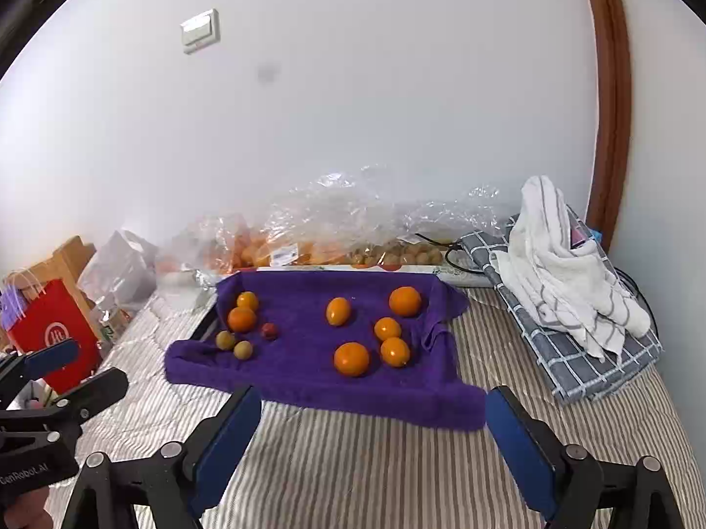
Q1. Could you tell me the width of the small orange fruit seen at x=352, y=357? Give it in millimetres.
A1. Maybe 40mm.

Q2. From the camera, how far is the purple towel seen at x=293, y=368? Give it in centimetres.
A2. Around 35.1cm.

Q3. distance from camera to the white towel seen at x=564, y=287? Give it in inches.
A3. Estimated at 12.4in.

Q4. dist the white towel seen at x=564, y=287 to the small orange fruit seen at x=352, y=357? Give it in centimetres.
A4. Close to 26.8cm.

